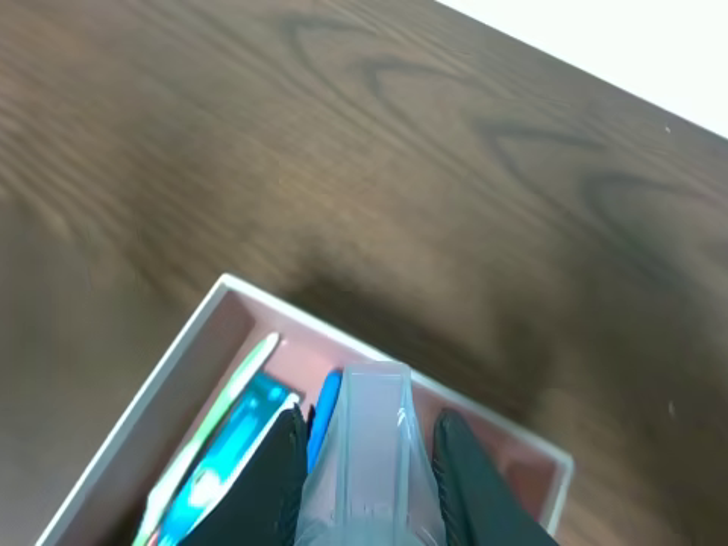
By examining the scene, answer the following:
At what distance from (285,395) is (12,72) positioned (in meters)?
0.349

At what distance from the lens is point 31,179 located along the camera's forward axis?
365 mm

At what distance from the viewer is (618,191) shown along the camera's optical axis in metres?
0.376

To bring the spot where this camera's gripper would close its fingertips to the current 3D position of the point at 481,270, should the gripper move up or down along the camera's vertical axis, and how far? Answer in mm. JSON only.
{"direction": "up", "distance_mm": 36}

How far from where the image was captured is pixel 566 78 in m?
0.415

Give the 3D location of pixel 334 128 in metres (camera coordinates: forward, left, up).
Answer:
(0.389, 0.023, 0.114)

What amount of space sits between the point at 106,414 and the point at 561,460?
0.869 ft

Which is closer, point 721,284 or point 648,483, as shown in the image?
point 648,483

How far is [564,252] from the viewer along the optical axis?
357 mm

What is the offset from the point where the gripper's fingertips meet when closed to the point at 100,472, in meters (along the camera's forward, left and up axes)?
(0.121, 0.117, -0.053)

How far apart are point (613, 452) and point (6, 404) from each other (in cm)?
38.3

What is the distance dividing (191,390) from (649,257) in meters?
0.326

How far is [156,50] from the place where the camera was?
41.1cm

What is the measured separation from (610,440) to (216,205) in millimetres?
313

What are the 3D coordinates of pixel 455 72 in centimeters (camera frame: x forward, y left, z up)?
(41.3, -7.8, 17.0)

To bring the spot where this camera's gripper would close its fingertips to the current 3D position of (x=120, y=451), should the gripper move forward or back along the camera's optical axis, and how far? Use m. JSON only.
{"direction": "forward", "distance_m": 0.129}

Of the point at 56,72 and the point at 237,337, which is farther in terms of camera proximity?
the point at 56,72

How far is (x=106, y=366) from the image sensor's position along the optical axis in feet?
1.045

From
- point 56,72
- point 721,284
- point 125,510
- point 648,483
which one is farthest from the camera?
point 56,72

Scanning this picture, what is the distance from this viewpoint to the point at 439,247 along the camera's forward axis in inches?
13.96

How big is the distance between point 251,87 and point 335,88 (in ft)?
0.226

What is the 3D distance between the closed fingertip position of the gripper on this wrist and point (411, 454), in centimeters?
1.8

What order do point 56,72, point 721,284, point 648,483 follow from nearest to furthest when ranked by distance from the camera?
point 648,483 < point 721,284 < point 56,72

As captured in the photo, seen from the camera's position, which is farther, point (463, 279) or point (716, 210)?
point (716, 210)

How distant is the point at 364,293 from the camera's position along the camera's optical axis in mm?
341

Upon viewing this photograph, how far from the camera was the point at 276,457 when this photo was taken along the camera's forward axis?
73mm

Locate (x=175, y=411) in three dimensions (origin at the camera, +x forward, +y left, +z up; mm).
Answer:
(264, 101, -74)
